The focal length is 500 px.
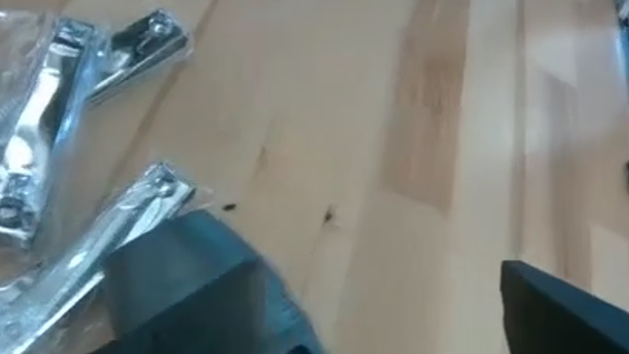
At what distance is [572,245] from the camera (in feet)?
0.81

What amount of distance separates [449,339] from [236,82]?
13.5 centimetres

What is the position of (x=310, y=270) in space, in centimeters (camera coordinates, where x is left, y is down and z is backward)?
(0.1, 3.4, -18.4)

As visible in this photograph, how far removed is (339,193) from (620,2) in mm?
345

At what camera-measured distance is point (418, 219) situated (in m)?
0.21

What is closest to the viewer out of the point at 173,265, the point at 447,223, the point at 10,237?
the point at 173,265

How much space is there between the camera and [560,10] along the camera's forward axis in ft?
1.17

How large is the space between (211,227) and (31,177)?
56mm

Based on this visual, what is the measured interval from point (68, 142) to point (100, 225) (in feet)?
0.09

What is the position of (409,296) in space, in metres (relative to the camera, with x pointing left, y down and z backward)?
(-0.038, 0.047, -0.195)

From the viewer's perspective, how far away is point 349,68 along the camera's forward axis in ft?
0.79

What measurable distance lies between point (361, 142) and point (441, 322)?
0.08 meters

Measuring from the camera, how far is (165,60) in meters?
0.20

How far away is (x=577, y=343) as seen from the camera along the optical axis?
0.242ft

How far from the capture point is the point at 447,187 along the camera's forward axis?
0.755ft

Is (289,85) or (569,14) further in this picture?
(569,14)

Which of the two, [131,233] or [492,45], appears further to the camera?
[492,45]

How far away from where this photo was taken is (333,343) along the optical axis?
17.4 centimetres

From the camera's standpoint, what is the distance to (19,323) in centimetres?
13.9

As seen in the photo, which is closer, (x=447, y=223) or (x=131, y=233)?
(x=131, y=233)

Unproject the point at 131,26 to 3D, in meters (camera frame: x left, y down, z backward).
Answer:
(0.067, -0.055, -0.189)

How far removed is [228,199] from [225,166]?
13mm

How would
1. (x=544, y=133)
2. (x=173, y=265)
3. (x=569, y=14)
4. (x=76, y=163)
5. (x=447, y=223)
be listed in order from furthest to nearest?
(x=569, y=14) → (x=544, y=133) → (x=447, y=223) → (x=76, y=163) → (x=173, y=265)
